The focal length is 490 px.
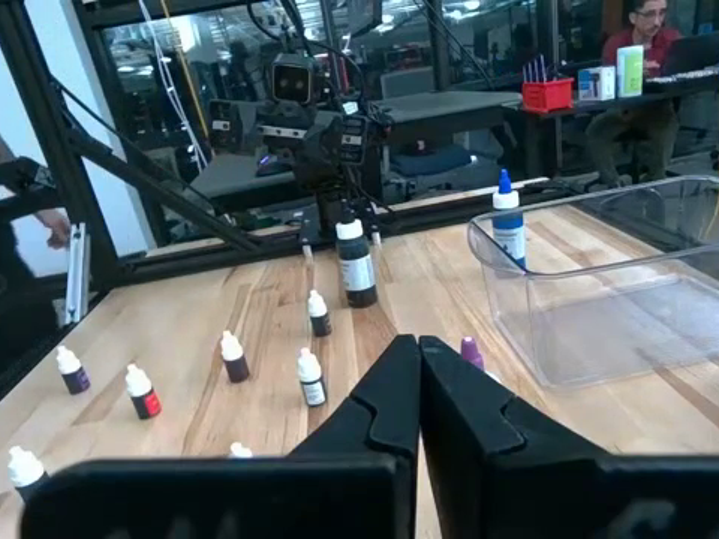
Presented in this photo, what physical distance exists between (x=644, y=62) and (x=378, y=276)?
2.767 m

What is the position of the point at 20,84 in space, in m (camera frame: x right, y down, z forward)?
(-0.445, -0.243, 0.647)

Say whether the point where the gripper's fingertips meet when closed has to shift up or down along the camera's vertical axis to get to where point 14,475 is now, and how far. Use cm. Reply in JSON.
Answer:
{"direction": "down", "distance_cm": 11.7}

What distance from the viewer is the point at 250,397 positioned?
0.415 meters

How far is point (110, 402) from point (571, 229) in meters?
0.568

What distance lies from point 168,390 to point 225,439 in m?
0.107

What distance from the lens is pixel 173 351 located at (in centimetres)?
51.4

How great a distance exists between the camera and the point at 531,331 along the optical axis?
0.349m

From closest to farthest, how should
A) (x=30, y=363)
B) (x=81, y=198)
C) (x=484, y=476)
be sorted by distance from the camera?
(x=484, y=476)
(x=30, y=363)
(x=81, y=198)

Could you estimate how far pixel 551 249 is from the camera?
1.922 feet

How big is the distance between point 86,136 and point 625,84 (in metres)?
2.582

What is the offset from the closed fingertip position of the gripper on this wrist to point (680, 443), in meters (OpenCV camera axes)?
(0.183, 0.088, 0.181)

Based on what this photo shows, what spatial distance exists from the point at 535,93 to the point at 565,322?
8.320ft

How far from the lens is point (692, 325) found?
0.349 m

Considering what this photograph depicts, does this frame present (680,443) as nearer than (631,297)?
Yes

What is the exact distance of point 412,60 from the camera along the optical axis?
243.8cm

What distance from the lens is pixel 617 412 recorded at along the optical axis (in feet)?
1.063

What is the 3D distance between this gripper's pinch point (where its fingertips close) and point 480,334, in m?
0.349

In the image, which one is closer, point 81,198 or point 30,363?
point 30,363

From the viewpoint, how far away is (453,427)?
7.4 centimetres

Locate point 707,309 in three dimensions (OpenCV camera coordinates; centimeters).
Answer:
(25.0, 2.8, 33.9)

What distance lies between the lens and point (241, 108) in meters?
0.548

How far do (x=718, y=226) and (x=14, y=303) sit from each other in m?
0.911

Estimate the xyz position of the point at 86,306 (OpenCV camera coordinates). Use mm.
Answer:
(-374, 50, 674)

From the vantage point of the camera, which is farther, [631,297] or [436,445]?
[631,297]

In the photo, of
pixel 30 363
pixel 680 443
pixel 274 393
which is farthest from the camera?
pixel 30 363

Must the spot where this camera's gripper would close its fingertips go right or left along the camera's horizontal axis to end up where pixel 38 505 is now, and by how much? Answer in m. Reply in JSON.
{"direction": "left", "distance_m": 0.038}
